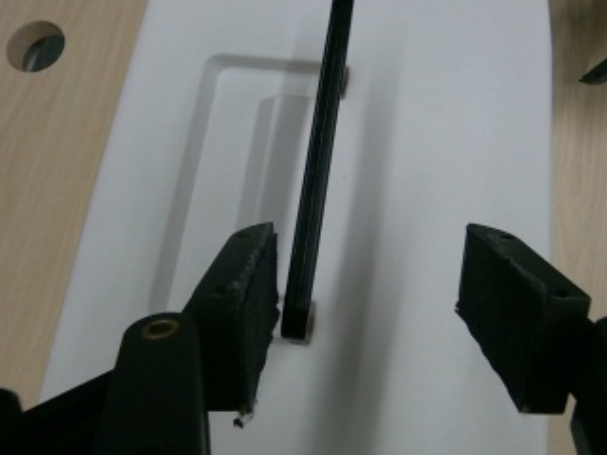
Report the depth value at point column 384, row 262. 14.2 centimeters
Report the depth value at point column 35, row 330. 30.7 centimeters
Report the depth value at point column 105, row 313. 15.3 centimeters
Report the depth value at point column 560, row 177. 29.3 centimeters
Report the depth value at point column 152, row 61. 17.9 centimeters
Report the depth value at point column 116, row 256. 16.0 centimeters
